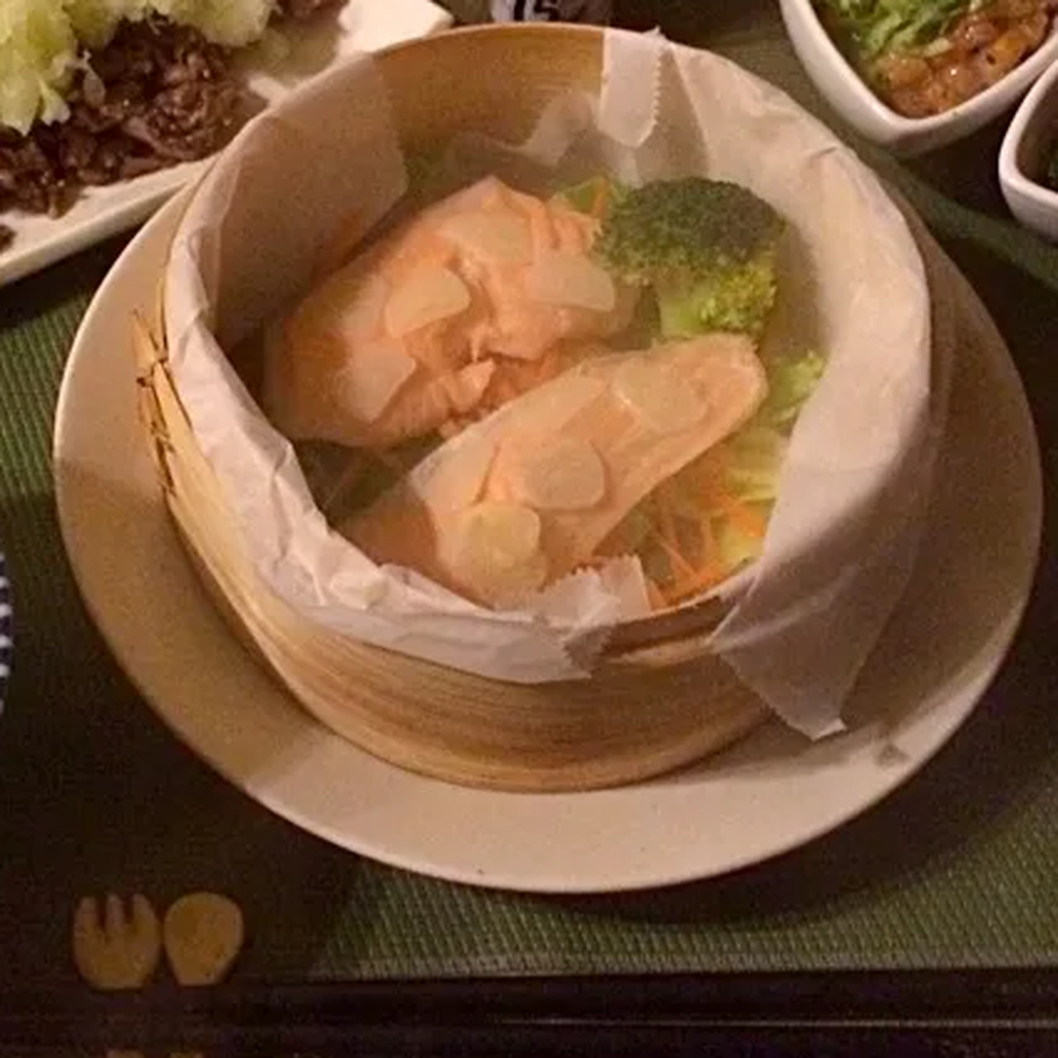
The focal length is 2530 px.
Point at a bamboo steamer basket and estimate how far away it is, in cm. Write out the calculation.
Position in the image: (418, 696)
Opposite edges: (381, 55), (507, 786)
Size in the image = √((507 − 381)² + (786 − 55)²) = 742 px
Physical size ≈ 13.7 cm
Depth = focal length × physical size ÷ size in the image = 2530 × 13.7 ÷ 742 = 46.7 cm
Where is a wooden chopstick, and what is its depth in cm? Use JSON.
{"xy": [676, 994], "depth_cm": 46.1}
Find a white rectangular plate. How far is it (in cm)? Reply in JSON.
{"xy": [95, 209], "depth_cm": 56.2}
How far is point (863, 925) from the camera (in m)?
0.474
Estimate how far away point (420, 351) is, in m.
0.501
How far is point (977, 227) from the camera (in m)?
0.570
